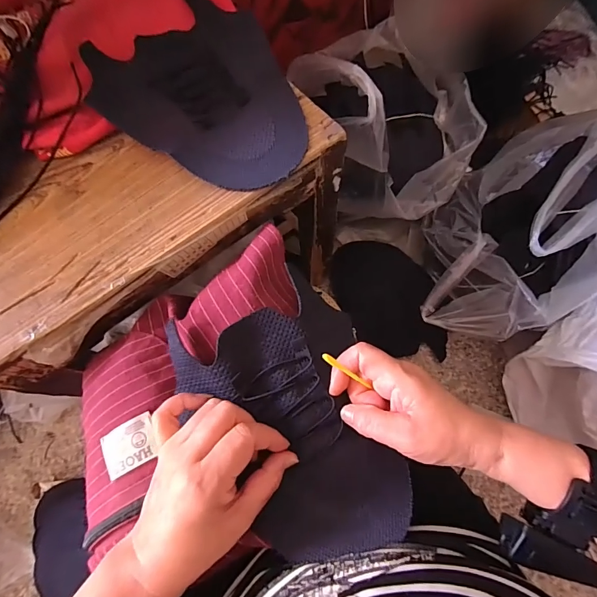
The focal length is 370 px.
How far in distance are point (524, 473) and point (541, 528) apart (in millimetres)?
47

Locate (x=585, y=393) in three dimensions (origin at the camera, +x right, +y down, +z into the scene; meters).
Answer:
(0.467, 0.154, 0.595)

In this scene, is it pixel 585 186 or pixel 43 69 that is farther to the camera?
pixel 585 186

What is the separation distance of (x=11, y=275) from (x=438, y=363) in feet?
2.355

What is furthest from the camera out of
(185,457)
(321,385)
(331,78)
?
(331,78)

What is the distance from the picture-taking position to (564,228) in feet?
1.785

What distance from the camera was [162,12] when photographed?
1.367 ft

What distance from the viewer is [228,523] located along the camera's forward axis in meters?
0.261

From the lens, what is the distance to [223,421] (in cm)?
27.5

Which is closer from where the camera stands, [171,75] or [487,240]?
[171,75]

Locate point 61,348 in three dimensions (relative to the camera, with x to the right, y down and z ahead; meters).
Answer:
(-0.224, 0.047, 0.353)

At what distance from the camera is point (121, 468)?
1.081 feet

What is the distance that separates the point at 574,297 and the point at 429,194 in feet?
0.860

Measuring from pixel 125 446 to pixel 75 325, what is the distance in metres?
0.123

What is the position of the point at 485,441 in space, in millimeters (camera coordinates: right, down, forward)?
(142, 108, 278)

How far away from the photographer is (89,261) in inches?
14.06

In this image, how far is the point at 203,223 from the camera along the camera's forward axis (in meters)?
0.368

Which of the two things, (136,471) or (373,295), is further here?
(373,295)

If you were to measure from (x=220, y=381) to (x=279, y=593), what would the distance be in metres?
0.157

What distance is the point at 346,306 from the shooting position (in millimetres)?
784

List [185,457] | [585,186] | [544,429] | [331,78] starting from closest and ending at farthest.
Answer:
[185,457] < [331,78] < [585,186] < [544,429]

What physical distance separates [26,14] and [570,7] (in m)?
1.192

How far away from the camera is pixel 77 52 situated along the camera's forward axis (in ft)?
1.294
